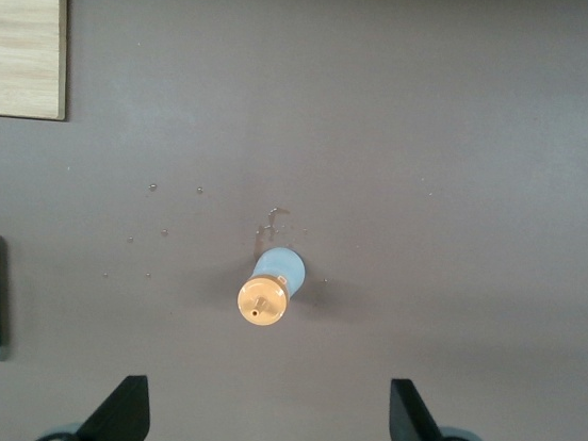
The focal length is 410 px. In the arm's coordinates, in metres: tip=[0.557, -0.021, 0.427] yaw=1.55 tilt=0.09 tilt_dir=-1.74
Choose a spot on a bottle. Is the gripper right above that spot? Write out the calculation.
Bottle: pixel (270, 289)
Where the gripper would land: (316, 247)
Error right in the picture ≈ -0.044 m
Error up in the picture ≈ -0.023 m
Picture right, in the arm's axes = (cos(yaw), sin(yaw)) = (cos(1.55), sin(1.55)) = (0.021, 1.000)
Picture up, in the arm's axes = (-sin(yaw), cos(yaw)) = (-1.000, 0.021)
Move = error right · picture right + error up · picture up = -0.044 · (0.021, 1.000) + (-0.023) · (-1.000, 0.021) = (0.022, -0.044) m
New position = tip + move = (0.557, -0.021) + (0.022, -0.044) = (0.579, -0.065) m
Length of the move = √(0.022² + (-0.044)²) = 0.049 m
Lined up (within 0.02 m)? 0.049 ≥ 0.02, so no
